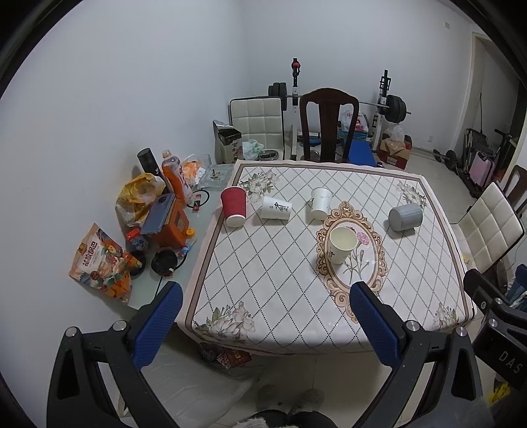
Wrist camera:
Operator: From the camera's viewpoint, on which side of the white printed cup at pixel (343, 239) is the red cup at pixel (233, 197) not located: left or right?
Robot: right
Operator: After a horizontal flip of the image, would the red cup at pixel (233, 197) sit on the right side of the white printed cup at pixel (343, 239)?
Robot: yes
